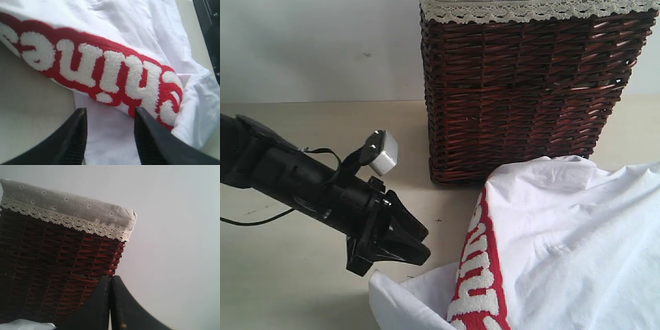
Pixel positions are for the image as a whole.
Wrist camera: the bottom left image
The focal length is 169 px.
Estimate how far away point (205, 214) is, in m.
0.63
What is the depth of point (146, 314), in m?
0.07
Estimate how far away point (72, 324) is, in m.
0.06
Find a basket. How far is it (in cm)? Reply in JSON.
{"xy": [52, 268], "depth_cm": 39.3}
